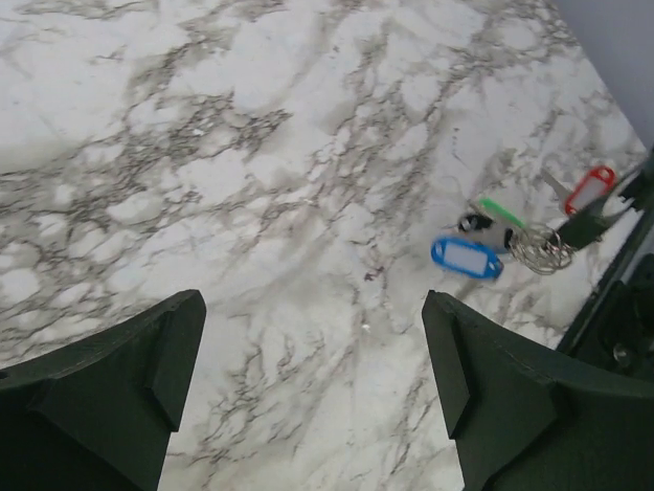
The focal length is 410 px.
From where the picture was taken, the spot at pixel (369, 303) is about 37.7 cm away.
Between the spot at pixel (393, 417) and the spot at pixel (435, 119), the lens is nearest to the spot at pixel (393, 417).
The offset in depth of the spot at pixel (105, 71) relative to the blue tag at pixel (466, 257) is -8.8 cm.
